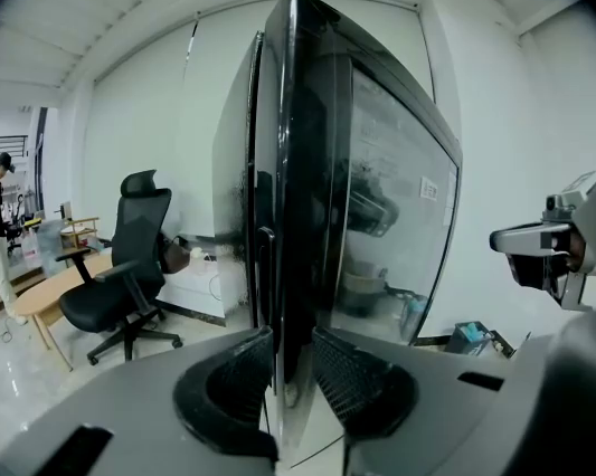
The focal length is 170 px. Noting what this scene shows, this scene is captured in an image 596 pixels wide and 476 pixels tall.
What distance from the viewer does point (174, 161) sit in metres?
1.00

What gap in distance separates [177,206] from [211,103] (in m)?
0.77

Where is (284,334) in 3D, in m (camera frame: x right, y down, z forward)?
(-0.008, 0.058, 0.092)

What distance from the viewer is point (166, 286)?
41.13 inches

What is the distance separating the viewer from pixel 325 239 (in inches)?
3.69

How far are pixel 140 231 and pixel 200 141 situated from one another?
69.5 cm

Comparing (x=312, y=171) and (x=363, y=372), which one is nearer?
(x=363, y=372)

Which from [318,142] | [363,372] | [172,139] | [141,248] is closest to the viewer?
[363,372]

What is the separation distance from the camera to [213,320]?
1048mm

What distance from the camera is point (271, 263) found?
8.7cm

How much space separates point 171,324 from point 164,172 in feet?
3.74

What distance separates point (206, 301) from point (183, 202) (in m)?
0.72

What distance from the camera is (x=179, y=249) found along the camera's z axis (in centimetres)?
102.6

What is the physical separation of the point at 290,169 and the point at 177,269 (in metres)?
1.27

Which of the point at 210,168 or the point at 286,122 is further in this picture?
the point at 210,168

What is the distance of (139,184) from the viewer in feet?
2.69

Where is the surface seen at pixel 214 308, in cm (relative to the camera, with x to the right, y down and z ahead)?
(-57.8, 49.0, 103.5)

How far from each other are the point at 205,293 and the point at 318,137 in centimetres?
120.3

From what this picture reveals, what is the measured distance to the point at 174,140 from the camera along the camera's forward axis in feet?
3.14

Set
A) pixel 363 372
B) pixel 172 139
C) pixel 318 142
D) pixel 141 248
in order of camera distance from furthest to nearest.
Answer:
pixel 172 139 > pixel 141 248 > pixel 318 142 > pixel 363 372

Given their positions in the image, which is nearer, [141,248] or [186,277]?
[141,248]

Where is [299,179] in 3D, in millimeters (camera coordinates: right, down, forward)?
(1, -29, 80)

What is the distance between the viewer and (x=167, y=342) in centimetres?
82.8
